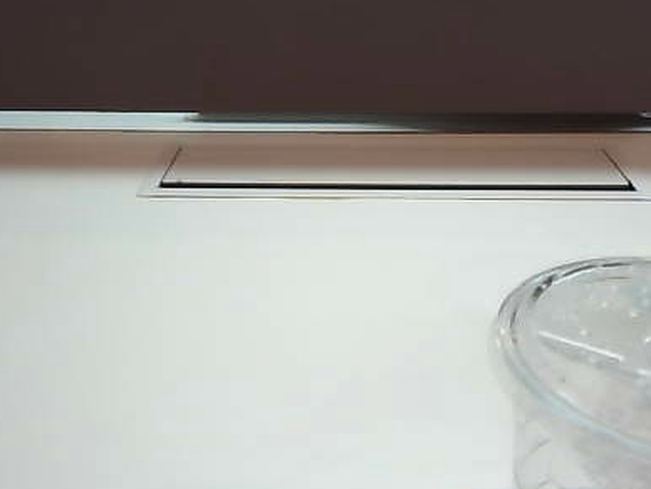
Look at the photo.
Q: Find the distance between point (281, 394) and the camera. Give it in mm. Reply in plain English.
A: 377 millimeters.
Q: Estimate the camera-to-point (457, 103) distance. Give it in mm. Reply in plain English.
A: Looks like 716 millimeters.
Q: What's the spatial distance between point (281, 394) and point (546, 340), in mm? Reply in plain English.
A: Around 208 millimeters, point to point.
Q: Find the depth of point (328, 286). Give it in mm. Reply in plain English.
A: Close to 474 millimeters.
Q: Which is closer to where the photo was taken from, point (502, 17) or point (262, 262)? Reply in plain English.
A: Point (262, 262) is closer.
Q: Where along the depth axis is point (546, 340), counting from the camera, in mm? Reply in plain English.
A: Its depth is about 191 millimeters.
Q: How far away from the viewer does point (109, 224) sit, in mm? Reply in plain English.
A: The depth is 560 millimeters.
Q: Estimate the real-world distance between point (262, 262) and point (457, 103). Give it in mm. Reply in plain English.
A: Around 305 millimeters, point to point.
